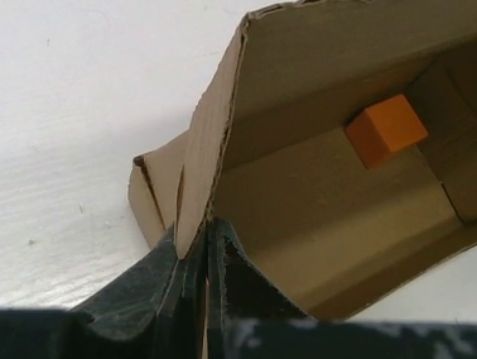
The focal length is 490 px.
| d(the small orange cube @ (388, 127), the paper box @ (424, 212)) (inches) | 2.3 |
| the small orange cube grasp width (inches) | 1.5 |
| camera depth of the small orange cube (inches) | 10.3 |
